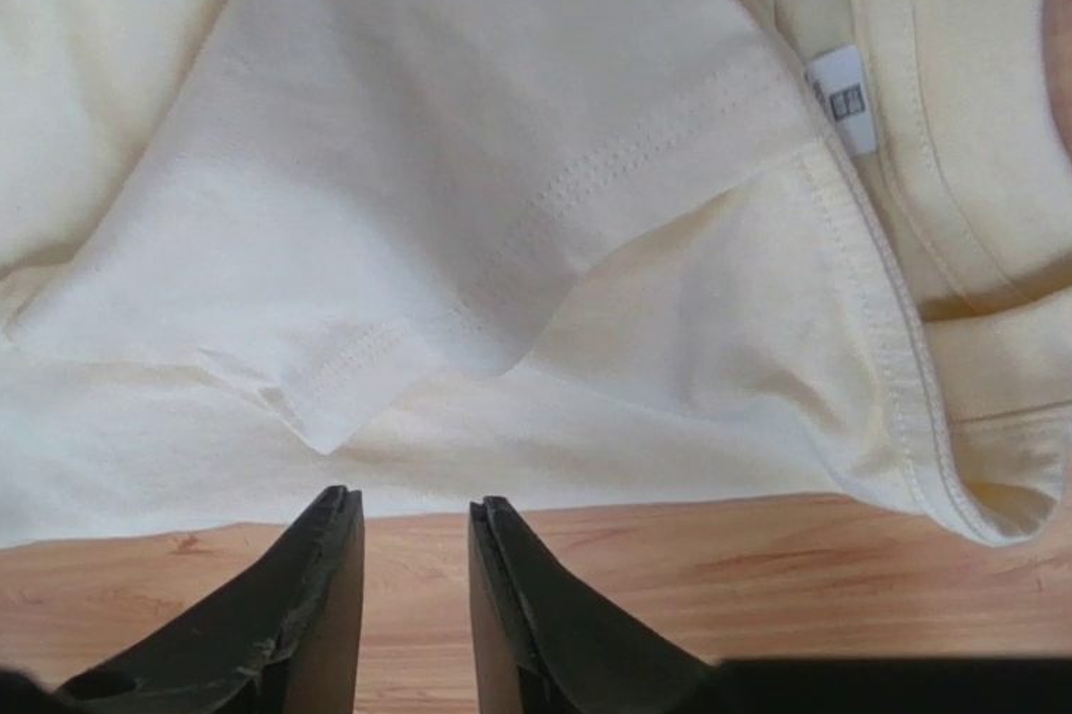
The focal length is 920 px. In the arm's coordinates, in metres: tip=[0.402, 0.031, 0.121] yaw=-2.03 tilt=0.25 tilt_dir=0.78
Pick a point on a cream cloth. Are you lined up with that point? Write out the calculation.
Cream cloth: pixel (138, 254)
Going straight down, the gripper lands at: (505, 199)
Offset right in the image: about -0.096 m
Offset up in the image: about -0.026 m
Image right, in the arm's axes = (cos(yaw), sin(yaw)) = (cos(-2.03), sin(-2.03)) = (-0.443, -0.896)
Image up, in the arm's axes = (-sin(yaw), cos(yaw)) = (0.896, -0.443)
Move = offset right * image right + offset up * image up = -0.096 * (-0.443, -0.896) + (-0.026) * (0.896, -0.443) = (0.019, 0.098) m
Target = tip + move = (0.402, 0.031) + (0.019, 0.098) = (0.421, 0.129) m
Length of the move = sqrt(0.019^2 + 0.098^2) = 0.100 m
Lined up (within 0.02 m)? 0.100 >= 0.02, so no
